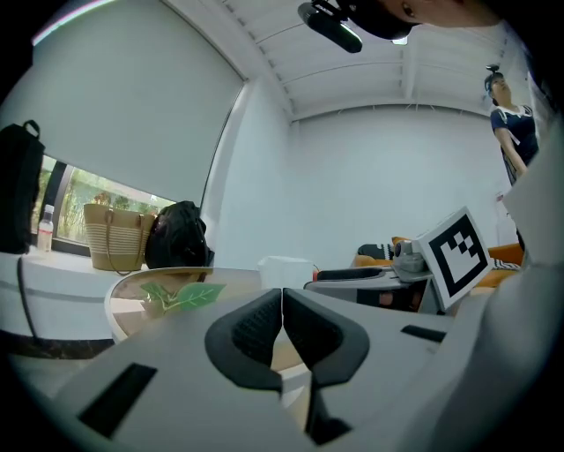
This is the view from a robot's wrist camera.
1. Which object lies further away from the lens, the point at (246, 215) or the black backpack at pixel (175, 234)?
The point at (246, 215).
